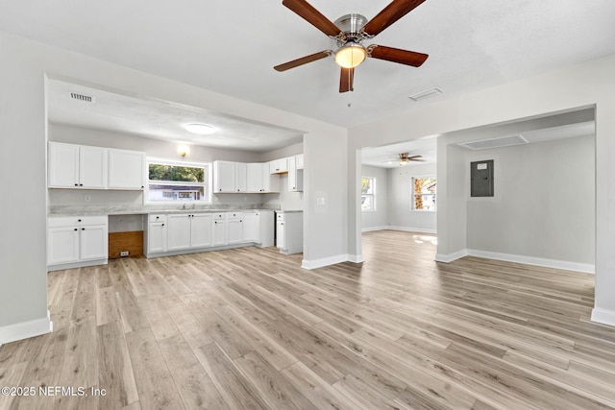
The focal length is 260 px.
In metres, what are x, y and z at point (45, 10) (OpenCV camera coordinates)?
(-1.96, -1.46, 1.93)

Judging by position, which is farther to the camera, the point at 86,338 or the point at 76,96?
the point at 76,96

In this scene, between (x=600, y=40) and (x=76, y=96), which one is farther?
(x=76, y=96)

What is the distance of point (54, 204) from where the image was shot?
4906 millimetres

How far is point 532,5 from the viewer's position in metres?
1.86

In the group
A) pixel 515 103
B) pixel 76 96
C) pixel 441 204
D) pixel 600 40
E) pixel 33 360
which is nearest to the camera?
pixel 33 360

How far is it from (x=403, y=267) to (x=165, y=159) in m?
5.75

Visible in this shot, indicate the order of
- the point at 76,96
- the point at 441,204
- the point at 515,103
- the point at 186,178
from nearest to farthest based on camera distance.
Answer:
the point at 515,103
the point at 76,96
the point at 441,204
the point at 186,178

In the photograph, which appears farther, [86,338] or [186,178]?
[186,178]

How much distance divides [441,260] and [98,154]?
699cm

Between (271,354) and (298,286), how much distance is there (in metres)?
1.60

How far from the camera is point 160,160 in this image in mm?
6117

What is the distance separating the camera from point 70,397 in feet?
5.06

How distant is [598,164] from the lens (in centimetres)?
259

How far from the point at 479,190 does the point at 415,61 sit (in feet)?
14.7

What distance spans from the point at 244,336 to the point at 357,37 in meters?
2.64

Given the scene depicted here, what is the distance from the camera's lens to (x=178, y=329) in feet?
7.80

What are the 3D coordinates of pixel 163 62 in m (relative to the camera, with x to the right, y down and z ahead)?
(-1.47, -1.46, 2.64)

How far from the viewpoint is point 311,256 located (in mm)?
4527

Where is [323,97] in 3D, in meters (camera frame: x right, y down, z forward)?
(0.22, -1.47, 3.51)

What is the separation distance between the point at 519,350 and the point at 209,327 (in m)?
2.62

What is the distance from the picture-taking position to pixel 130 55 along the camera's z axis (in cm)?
251

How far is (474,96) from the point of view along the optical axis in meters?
3.33
